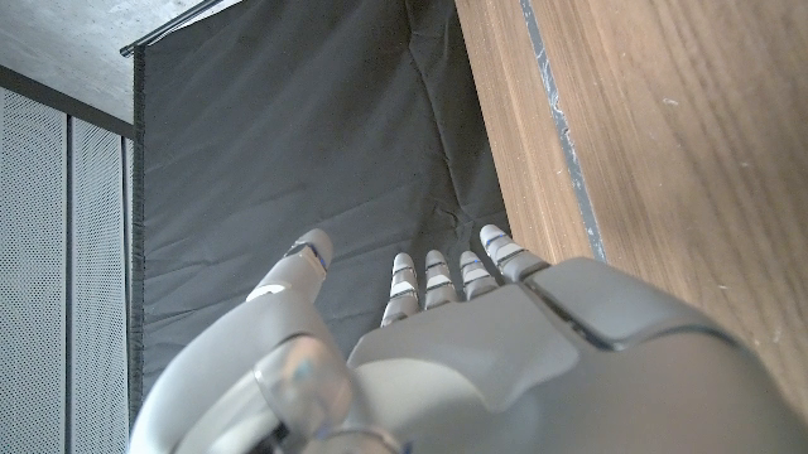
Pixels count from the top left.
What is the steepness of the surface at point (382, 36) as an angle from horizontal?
roughly 87°
